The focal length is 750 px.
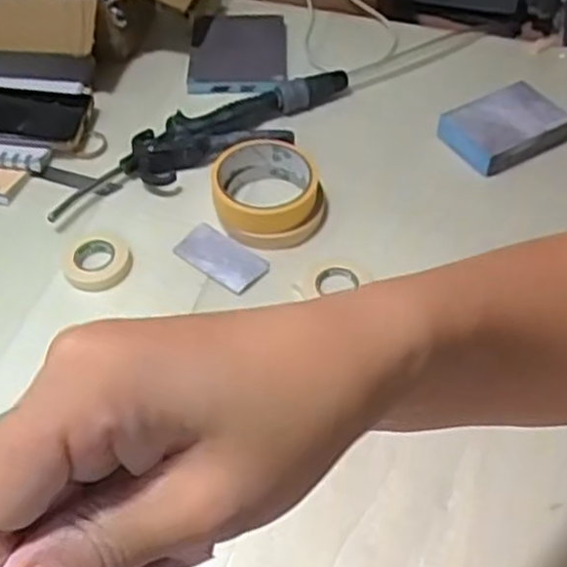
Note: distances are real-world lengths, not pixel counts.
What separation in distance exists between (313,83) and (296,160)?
11.2cm

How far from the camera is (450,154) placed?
0.702m

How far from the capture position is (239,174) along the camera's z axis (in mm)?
665

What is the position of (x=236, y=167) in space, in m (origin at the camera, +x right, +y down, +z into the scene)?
(-0.041, -0.100, 0.656)

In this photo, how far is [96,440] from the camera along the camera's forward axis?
0.498 ft

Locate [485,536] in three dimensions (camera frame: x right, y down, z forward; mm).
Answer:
(132, 165, 484)

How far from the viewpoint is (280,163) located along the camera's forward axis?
2.182 ft

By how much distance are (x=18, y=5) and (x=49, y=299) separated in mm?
298

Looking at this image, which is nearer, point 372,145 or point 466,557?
point 466,557

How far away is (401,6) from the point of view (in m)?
0.993

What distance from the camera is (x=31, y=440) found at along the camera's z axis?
147mm

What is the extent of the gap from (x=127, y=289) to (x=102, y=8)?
0.975 ft

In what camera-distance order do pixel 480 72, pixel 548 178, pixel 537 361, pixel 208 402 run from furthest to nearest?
pixel 480 72
pixel 548 178
pixel 537 361
pixel 208 402

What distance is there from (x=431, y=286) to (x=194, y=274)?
1.274 ft

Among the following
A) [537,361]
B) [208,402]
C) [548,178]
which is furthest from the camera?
[548,178]

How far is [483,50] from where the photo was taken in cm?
77.1

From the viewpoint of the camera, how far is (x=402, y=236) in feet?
2.123

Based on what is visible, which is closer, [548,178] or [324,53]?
[548,178]

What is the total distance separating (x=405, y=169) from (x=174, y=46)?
29.1cm

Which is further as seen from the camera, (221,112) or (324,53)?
(324,53)

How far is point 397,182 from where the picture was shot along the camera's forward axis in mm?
687

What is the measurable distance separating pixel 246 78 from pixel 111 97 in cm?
13.6

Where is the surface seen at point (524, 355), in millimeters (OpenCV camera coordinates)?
(80, 24, 251)
